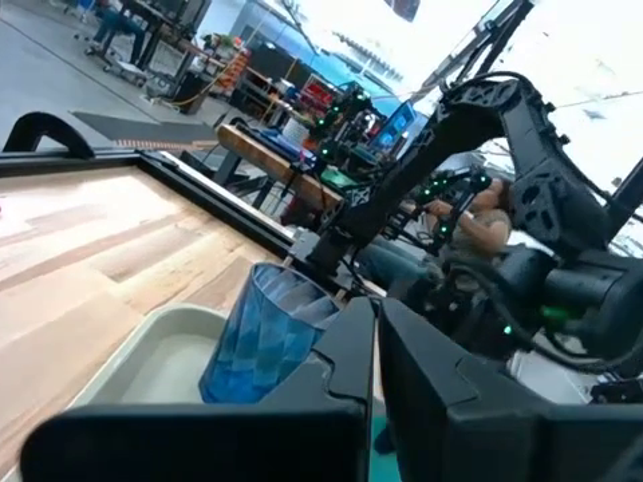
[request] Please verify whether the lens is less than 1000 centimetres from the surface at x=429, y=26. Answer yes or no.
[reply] yes
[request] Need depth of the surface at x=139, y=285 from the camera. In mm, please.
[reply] The surface at x=139, y=285 sits about 447 millimetres away.
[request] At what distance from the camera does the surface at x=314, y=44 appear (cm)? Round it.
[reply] Roughly 479 centimetres.
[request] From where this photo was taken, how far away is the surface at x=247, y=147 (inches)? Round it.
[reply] Around 67 inches.
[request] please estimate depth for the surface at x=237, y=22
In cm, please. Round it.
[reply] Somewhere near 484 centimetres.
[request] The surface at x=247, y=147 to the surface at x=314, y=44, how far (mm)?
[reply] About 3594 millimetres.
